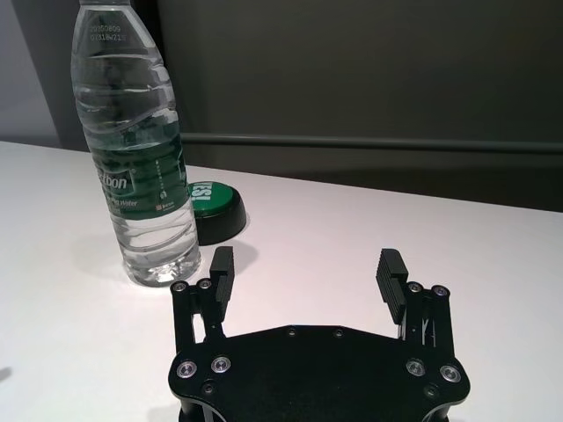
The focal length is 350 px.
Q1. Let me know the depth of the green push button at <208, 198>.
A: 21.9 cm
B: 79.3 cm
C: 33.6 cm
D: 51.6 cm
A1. C

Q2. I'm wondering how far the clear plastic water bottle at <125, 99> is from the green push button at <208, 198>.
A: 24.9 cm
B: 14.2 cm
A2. B

